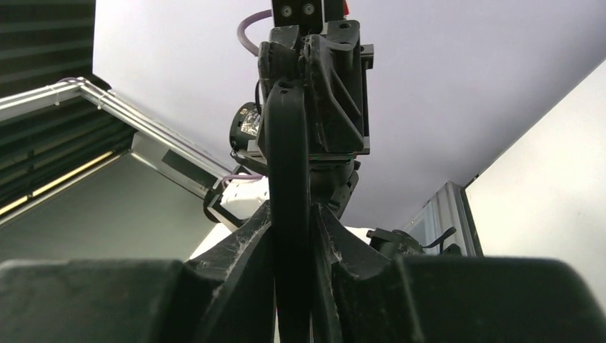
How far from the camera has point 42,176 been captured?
10.036 feet

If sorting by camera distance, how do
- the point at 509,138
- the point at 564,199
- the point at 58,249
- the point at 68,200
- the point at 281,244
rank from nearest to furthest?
1. the point at 281,244
2. the point at 564,199
3. the point at 509,138
4. the point at 58,249
5. the point at 68,200

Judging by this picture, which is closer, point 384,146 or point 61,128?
point 384,146

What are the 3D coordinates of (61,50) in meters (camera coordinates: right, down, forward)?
(-1.851, -0.925, 2.356)

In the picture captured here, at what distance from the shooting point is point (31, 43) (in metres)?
2.139

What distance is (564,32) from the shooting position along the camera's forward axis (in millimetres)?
492

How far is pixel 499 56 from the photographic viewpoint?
0.533m

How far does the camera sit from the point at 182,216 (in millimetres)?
3517

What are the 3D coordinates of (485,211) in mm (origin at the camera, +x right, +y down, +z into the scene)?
(308, 68, 510)

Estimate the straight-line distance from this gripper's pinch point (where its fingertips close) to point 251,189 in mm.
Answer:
308

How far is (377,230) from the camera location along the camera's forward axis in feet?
1.490

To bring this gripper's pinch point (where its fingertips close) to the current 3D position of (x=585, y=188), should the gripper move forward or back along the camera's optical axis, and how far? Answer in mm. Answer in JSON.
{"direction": "forward", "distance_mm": 211}

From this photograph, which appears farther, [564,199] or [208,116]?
[208,116]

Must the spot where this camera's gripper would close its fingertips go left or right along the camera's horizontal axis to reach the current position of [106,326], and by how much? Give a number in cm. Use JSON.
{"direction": "left", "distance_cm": 1.6}

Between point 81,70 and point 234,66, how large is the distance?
2663 mm

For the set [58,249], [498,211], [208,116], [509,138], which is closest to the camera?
[498,211]

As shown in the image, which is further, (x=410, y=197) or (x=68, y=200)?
(x=68, y=200)

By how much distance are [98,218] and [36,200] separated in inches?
23.52

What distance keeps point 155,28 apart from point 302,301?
77.1cm

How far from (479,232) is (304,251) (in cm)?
49.3

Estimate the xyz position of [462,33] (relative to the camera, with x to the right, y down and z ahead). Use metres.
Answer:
(0.281, -0.237, 0.532)

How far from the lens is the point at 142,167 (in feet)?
12.495

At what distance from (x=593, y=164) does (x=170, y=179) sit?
12.978 ft

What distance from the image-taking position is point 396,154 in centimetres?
67.6

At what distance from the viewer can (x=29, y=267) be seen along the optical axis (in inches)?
1.31

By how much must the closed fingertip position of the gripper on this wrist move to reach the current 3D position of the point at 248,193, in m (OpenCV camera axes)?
(-0.074, 0.016, 0.304)

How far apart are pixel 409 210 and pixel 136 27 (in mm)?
771
